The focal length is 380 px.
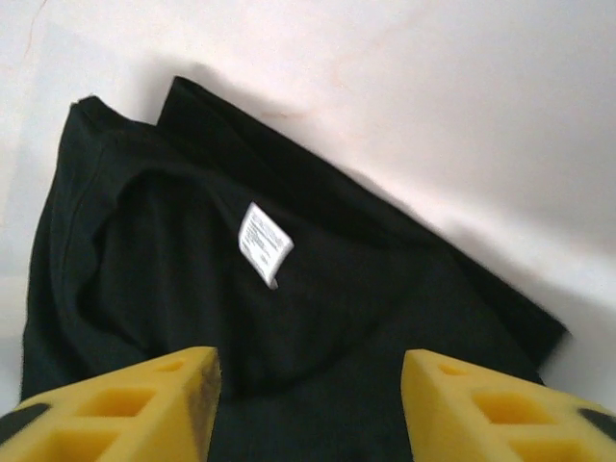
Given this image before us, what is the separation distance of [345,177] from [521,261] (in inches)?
3.10

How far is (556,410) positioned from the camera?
0.06 m

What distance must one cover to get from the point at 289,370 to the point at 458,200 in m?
0.10

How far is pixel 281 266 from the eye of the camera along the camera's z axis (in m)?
0.16

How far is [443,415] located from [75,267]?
7.34 inches

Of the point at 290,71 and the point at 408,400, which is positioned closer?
the point at 408,400

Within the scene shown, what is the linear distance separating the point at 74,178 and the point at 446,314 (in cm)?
18.4

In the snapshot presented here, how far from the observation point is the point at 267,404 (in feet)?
0.54

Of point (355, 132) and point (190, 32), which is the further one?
point (190, 32)

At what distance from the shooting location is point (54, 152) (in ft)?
0.97

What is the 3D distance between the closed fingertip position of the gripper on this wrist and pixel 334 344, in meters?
0.07

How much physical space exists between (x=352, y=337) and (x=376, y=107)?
10.0cm

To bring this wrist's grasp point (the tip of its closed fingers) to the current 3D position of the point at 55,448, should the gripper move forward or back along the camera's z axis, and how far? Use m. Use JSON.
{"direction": "back", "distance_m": 0.036}

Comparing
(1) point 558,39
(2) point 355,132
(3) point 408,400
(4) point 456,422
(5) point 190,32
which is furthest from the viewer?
(5) point 190,32

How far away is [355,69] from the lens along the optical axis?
173 mm

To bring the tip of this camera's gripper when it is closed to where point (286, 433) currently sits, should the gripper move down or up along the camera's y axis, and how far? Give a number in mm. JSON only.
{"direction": "down", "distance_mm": 53}

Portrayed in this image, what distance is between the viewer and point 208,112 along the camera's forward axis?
0.20 meters

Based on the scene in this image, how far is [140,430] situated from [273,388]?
0.11m

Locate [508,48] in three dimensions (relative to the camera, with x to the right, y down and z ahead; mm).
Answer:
(77, -70, 143)

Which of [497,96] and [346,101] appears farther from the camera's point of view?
[346,101]

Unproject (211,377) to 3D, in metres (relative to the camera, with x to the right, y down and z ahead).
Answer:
(-0.022, 0.034, 0.087)

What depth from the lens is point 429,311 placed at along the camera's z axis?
0.14m

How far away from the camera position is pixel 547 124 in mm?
137

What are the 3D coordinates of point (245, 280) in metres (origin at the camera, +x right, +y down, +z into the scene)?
(-0.027, 0.023, 0.173)

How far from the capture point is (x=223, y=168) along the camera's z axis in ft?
0.63

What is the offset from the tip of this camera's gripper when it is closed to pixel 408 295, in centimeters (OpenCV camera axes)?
(3.9, -0.8, 5.4)

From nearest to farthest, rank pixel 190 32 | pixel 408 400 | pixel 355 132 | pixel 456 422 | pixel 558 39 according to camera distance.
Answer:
pixel 456 422
pixel 408 400
pixel 558 39
pixel 355 132
pixel 190 32
